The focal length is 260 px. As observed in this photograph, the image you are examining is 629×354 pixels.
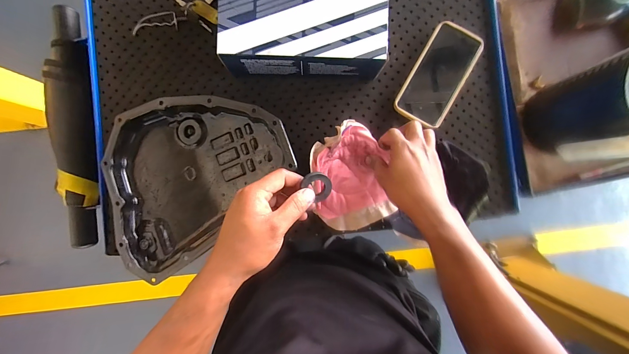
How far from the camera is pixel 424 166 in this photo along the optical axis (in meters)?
0.345

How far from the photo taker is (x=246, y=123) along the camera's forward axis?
0.415 m

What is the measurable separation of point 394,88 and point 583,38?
55.3cm

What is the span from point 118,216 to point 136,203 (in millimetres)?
31

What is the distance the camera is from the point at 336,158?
0.425 m

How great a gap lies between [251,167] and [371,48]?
24.6cm

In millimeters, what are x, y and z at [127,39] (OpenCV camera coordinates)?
(-308, -227, 436)

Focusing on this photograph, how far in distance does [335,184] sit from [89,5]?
0.503 metres

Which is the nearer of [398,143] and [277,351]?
[277,351]

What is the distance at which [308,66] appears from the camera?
1.278ft

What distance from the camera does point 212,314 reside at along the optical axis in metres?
0.258

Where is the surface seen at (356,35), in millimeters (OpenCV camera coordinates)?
(58, -194, 362)

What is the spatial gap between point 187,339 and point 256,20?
1.258 feet

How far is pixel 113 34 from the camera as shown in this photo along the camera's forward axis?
1.443ft

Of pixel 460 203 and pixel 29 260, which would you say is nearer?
pixel 460 203

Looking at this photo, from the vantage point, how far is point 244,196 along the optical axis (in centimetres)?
27.3

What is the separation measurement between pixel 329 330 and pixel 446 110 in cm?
36.9

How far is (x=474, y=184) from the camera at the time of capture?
1.354 ft

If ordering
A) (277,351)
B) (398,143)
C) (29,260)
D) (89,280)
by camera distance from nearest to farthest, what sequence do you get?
(277,351), (398,143), (29,260), (89,280)

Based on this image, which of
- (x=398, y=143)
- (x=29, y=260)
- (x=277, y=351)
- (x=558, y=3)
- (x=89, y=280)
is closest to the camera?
(x=277, y=351)

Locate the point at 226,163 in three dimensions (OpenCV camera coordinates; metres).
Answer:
(-0.141, -0.021, 0.424)

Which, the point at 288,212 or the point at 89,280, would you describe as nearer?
the point at 288,212

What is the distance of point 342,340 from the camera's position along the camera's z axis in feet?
0.913
